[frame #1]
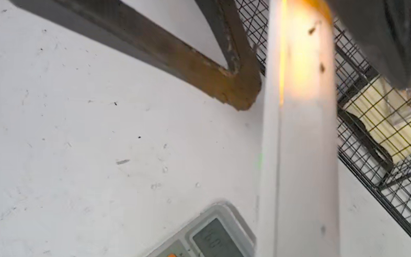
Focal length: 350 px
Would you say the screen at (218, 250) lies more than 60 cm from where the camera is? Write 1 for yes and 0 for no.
0

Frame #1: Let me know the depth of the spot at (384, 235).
30.8 cm

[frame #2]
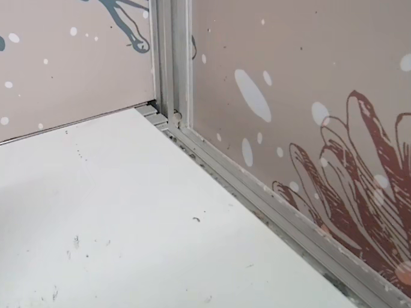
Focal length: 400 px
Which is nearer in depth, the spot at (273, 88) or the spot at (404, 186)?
The spot at (404, 186)

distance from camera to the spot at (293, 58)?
36.7 cm

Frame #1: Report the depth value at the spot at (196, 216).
28.0 cm

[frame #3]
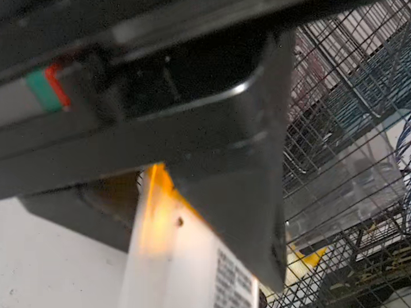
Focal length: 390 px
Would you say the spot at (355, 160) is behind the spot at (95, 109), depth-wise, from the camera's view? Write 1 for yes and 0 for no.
1

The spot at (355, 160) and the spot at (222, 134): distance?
20.8 cm

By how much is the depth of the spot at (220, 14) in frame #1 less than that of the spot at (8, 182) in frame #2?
23.6 cm

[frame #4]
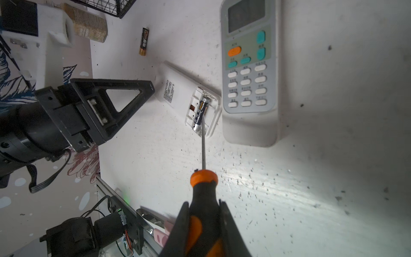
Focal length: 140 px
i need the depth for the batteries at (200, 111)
17.7 cm

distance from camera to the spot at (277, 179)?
13.4 cm

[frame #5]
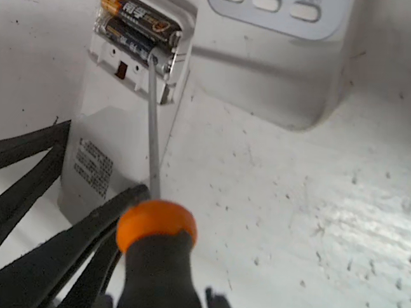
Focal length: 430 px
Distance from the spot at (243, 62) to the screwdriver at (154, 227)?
7.1 cm

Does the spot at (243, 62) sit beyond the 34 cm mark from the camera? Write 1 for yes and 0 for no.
0

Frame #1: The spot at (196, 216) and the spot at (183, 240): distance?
2.7 cm

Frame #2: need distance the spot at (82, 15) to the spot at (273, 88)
23.4 cm

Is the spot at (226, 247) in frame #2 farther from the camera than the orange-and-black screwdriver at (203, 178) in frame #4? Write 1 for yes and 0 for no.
1

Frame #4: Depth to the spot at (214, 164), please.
18.2 cm

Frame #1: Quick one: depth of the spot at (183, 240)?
25.6 cm

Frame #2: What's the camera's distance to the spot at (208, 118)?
51.1 cm

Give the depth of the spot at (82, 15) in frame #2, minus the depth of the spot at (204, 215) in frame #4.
38.8 cm

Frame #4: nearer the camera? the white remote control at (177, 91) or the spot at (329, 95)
The spot at (329, 95)

